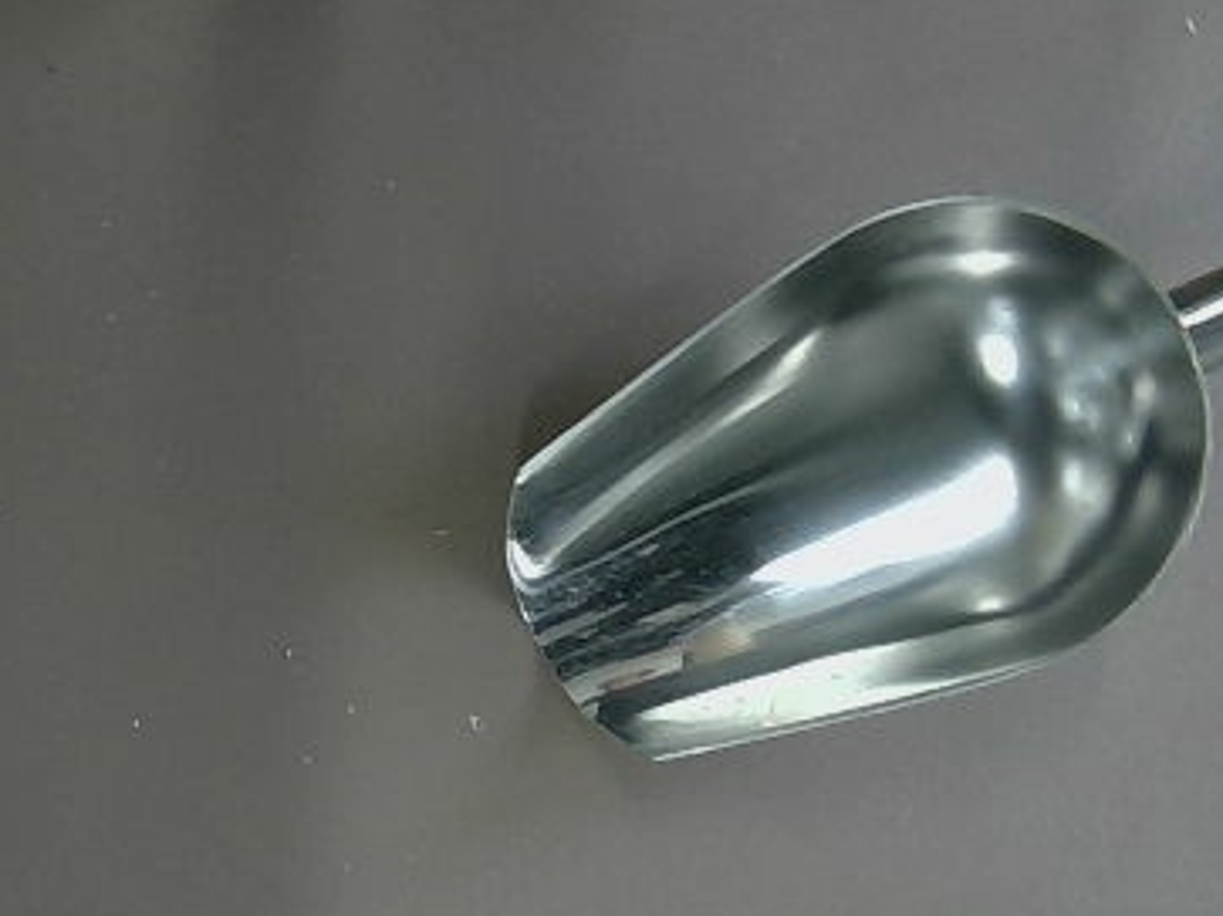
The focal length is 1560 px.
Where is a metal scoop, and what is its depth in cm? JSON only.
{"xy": [886, 512], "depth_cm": 33.1}
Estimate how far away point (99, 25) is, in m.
0.34
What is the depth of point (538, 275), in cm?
34.8
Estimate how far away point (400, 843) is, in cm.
35.4
